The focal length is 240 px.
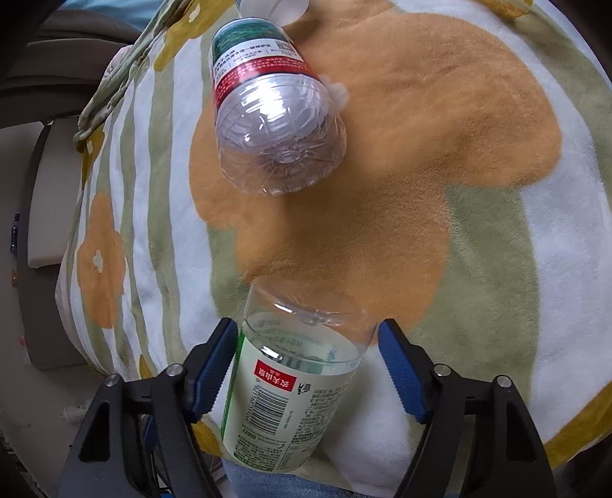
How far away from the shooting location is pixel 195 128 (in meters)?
0.191

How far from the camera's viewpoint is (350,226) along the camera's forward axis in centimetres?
11.5

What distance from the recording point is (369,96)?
98mm

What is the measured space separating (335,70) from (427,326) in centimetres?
15.0

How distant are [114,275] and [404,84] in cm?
53.2

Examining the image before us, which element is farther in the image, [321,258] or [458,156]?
[321,258]

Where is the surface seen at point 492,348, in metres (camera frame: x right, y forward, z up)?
(0.084, 0.076, -0.039)

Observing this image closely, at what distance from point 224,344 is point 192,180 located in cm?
16.6

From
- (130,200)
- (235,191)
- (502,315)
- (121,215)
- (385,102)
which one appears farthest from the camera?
(121,215)

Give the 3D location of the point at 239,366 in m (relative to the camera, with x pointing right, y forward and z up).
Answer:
(-0.031, 0.096, -0.047)

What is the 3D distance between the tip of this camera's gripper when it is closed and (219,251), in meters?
0.092

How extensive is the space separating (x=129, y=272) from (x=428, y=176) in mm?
426

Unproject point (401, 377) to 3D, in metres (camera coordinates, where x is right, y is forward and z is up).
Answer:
(0.037, 0.079, -0.045)

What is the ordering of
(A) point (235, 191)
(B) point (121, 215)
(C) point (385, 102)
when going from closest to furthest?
(C) point (385, 102) → (A) point (235, 191) → (B) point (121, 215)

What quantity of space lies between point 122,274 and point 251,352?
0.411m

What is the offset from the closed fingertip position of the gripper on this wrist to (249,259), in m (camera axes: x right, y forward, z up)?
(-0.040, 0.027, 0.038)

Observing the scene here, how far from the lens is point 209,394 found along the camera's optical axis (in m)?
0.070

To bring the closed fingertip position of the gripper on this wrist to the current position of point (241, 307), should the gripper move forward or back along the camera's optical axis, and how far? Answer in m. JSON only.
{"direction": "forward", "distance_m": 0.036}

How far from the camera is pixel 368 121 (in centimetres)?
10.1

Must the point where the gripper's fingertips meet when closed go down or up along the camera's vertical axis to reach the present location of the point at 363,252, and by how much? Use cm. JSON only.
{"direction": "up", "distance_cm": 4.1}

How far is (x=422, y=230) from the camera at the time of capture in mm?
96

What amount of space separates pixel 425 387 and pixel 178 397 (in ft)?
0.270

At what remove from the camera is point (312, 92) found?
89mm

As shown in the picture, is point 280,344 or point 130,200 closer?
point 280,344

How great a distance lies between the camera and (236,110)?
0.084 m

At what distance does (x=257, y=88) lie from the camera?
0.079 meters

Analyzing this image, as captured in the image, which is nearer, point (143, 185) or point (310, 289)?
point (310, 289)
